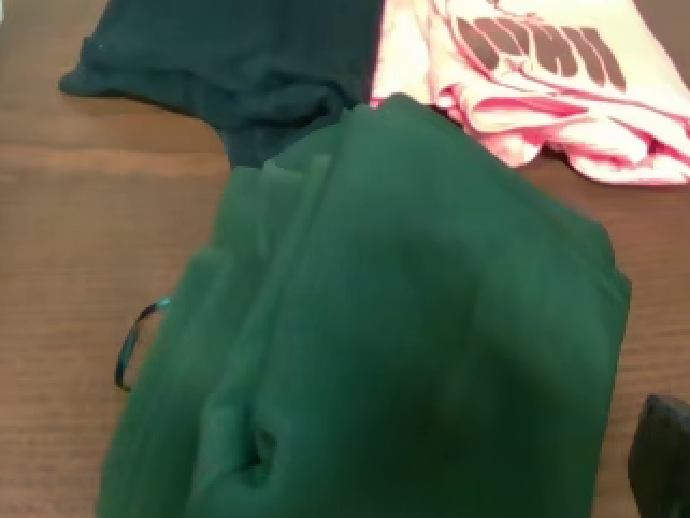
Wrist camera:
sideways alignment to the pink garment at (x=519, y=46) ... 0.11 m to the right
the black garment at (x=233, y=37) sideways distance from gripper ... 0.03 m to the left
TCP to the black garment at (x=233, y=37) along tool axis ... 0.29 m
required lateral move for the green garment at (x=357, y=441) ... Right
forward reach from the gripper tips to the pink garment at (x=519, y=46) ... 0.25 m
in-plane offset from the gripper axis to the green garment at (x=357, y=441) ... 0.02 m to the right, then 0.05 m down
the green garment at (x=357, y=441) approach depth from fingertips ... 0.06 m
